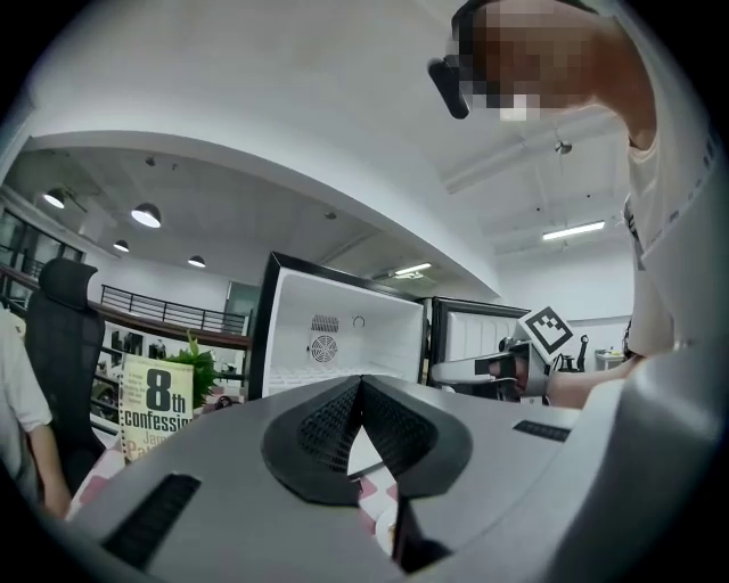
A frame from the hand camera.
Report the depth value at the fridge at (342, 330). Use m.
Answer:
0.54m
For the point at (449, 228) and the point at (484, 287), whose distance to the camera is larger?
Answer:
the point at (484, 287)
Report the point-to-point distance between the fridge at (342, 330) and the point at (484, 287). Use m.
Answer:
3.97m
At what distance from the camera does the point at (409, 193) appear? Use m.
Answer:
1.90m
Depth check: which is nearer the camera, the point at (381, 228) or the point at (319, 163)?
Answer:
the point at (319, 163)
